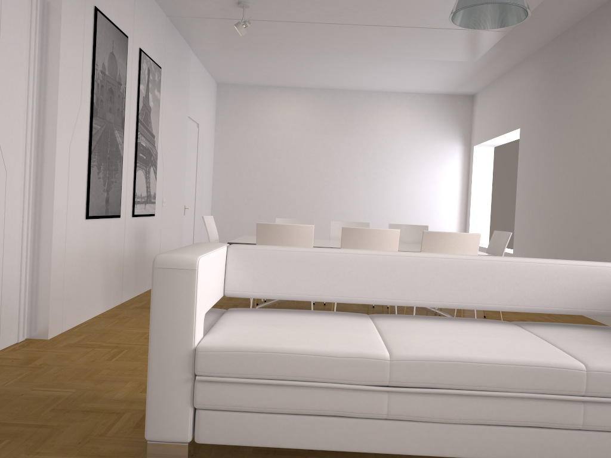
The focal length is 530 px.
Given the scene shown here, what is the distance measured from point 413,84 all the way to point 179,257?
878cm

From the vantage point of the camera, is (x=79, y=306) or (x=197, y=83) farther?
(x=197, y=83)

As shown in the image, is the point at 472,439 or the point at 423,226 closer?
the point at 472,439

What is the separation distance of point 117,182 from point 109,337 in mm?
1654

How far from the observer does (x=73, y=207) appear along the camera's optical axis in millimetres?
4203

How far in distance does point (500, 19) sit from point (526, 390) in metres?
2.33

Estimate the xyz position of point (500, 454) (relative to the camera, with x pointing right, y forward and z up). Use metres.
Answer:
(0.75, 2.04, -0.91)

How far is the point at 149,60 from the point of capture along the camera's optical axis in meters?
5.84

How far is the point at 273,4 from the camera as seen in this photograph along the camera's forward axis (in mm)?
5921

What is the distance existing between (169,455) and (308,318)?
87 cm

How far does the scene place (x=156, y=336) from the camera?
2.05m

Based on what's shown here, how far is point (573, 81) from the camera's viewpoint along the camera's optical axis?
651cm

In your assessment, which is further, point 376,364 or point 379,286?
point 379,286

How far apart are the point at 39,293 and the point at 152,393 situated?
230 centimetres

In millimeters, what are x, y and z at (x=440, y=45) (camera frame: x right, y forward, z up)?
(1798, 7068, 2303)

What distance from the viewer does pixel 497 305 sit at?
2633mm

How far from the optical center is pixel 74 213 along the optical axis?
4.23 meters

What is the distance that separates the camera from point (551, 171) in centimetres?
699

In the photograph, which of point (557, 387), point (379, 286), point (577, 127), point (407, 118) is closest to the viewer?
point (557, 387)

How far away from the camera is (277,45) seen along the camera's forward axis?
7418 mm

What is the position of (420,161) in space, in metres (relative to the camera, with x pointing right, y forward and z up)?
(2.33, 10.70, 1.13)

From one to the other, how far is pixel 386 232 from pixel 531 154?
4.36m

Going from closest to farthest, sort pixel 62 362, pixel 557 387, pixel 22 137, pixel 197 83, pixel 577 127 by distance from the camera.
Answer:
pixel 557 387 < pixel 62 362 < pixel 22 137 < pixel 577 127 < pixel 197 83
